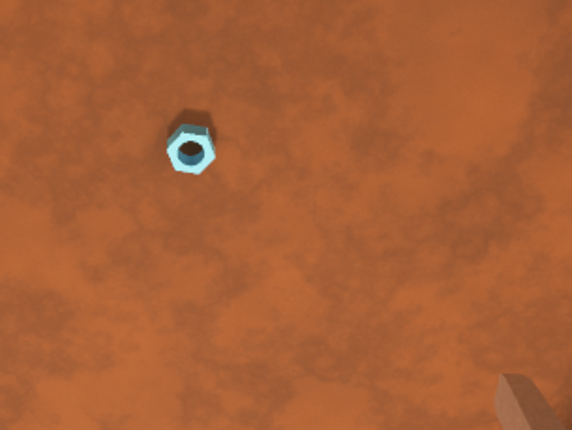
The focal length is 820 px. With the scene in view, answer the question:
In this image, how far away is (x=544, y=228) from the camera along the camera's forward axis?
349 mm

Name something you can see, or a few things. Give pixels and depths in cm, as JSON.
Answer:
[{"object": "nut", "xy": [184, 160], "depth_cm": 31.1}]

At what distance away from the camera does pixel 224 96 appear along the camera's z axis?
0.999 feet

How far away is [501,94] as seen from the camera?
316mm

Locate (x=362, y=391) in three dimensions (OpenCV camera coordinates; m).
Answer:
(0.033, 0.078, 0.385)

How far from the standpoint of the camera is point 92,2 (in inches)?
11.04

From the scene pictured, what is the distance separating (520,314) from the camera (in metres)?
0.37

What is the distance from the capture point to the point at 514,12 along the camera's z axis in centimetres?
29.9

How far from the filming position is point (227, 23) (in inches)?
11.41

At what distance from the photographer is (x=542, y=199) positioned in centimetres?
34.2

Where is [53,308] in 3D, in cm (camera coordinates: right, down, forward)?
(-9.9, 4.0, 34.7)
